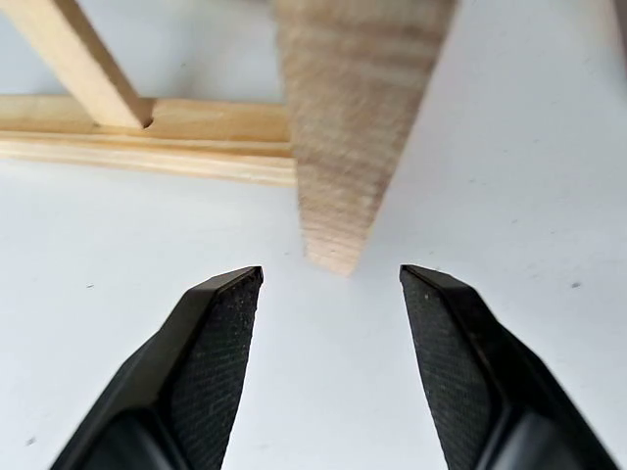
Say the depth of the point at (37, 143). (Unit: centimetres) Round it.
18
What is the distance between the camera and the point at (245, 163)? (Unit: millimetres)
170
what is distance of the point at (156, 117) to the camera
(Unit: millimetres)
185
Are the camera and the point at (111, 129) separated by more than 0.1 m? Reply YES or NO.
YES.
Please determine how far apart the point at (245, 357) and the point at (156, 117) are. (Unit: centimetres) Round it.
17
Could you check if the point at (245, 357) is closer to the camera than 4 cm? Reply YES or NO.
NO.
